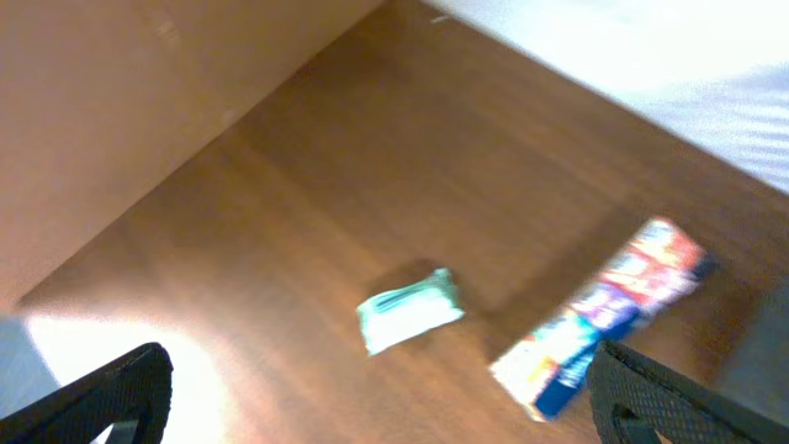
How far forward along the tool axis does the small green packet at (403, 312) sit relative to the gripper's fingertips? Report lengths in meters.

0.297

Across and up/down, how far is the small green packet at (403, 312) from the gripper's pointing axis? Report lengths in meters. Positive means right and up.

(0.009, -0.222)

